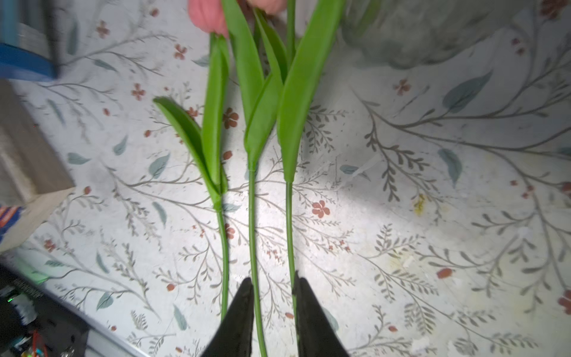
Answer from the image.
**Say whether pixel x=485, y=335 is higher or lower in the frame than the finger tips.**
In the frame, pixel x=485, y=335 appears lower than the finger tips.

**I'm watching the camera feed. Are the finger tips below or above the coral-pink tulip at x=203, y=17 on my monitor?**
In the picture, the finger tips are below the coral-pink tulip at x=203, y=17.

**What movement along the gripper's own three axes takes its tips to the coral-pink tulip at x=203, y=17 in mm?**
The gripper-frame move from the fingertips to the coral-pink tulip at x=203, y=17 is 49 mm to the left, 115 mm up and 96 mm forward.

